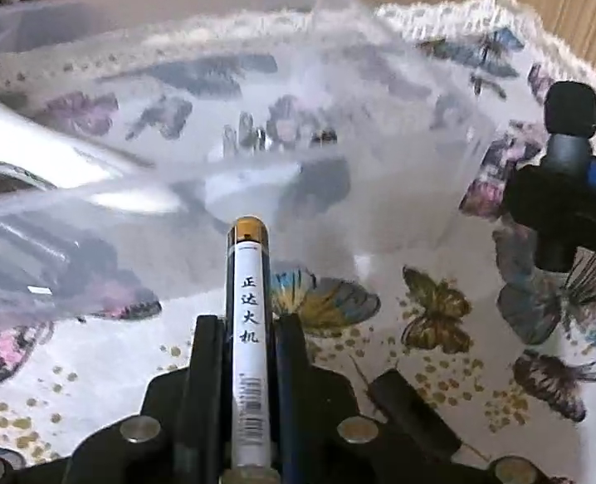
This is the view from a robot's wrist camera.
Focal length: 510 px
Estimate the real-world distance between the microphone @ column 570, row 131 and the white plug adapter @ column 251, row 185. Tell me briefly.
About 0.107 meters, straight-line.
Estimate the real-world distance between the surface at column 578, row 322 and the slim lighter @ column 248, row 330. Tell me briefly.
About 0.201 meters, straight-line.
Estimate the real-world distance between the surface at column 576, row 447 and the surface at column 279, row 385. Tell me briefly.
About 0.171 meters, straight-line.
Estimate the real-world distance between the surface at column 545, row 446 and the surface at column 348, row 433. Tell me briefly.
About 0.159 meters, straight-line.
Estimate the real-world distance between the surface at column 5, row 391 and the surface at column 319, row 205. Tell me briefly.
About 0.144 meters, straight-line.
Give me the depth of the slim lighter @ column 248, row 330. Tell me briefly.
The camera is 0.107 meters from the slim lighter @ column 248, row 330.
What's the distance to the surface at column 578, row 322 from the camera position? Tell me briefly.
That's 0.233 meters.
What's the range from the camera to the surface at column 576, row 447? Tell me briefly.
0.188 meters from the camera.
